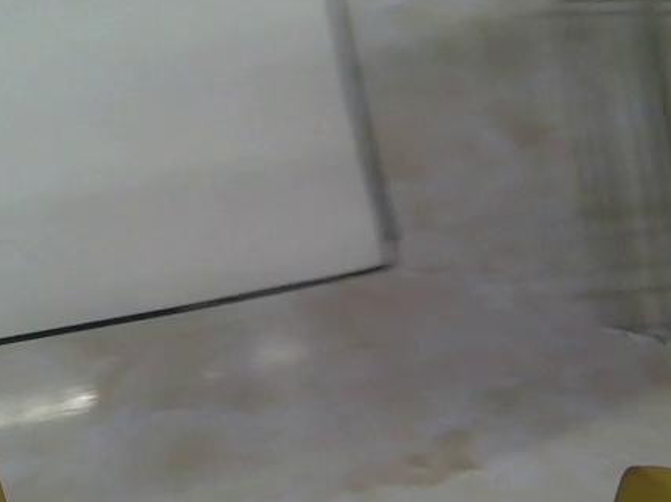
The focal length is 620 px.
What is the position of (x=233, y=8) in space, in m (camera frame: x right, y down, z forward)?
(-0.056, -0.132, 0.334)

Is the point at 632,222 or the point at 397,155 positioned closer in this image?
the point at 397,155

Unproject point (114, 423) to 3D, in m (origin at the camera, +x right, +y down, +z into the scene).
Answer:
(-0.109, 0.085, 0.296)

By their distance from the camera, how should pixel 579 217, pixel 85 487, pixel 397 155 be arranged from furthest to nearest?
pixel 579 217 → pixel 397 155 → pixel 85 487

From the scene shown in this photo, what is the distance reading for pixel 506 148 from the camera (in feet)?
1.22

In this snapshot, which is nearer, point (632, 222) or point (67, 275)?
point (67, 275)

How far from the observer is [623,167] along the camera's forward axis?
0.39 metres

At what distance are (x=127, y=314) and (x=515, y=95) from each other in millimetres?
258

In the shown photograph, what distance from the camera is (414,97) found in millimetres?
359

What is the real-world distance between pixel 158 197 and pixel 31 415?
0.12 meters

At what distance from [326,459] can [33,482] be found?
14.6 centimetres

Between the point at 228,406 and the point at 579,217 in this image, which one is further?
the point at 579,217

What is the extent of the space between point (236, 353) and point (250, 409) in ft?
0.10

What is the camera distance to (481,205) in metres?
0.36

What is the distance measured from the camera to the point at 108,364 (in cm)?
29.8

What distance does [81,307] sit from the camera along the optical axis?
11.70 inches

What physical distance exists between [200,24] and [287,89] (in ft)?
0.19

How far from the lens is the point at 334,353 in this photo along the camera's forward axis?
33.0 centimetres

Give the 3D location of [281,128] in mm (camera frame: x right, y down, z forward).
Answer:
(-30, -66, 335)

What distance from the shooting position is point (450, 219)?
1.171 ft

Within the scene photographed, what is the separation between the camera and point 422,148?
357 millimetres

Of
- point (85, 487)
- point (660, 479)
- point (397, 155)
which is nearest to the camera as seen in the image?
point (660, 479)

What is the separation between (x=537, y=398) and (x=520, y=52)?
20.8cm
